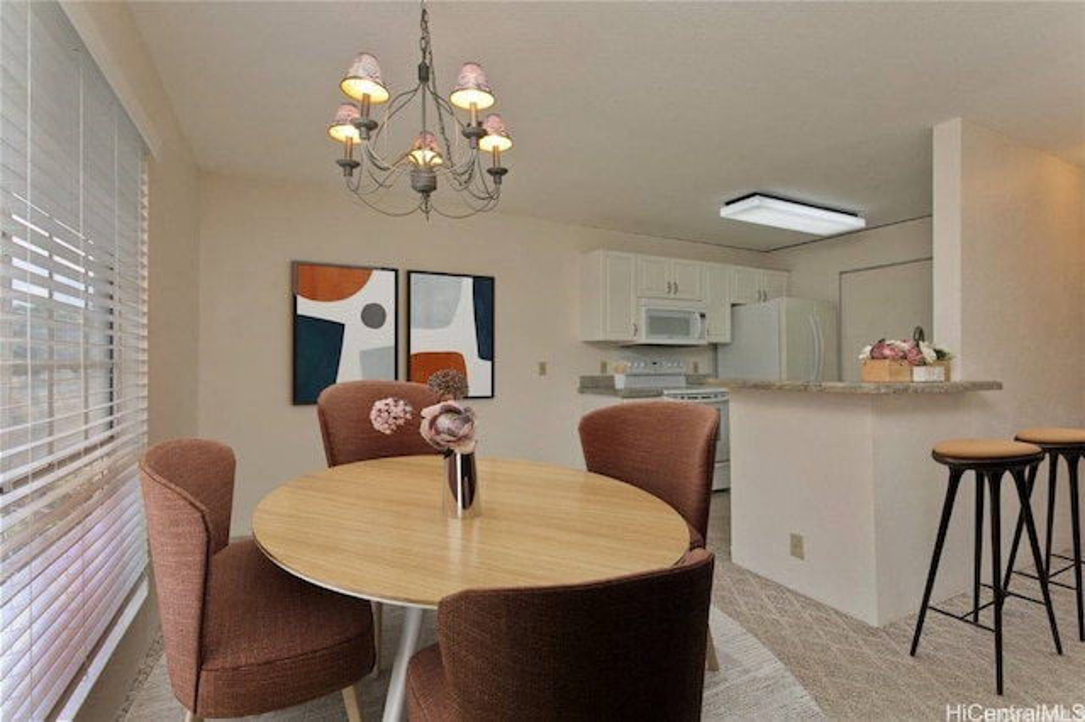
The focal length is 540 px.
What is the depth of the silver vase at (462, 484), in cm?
134.1
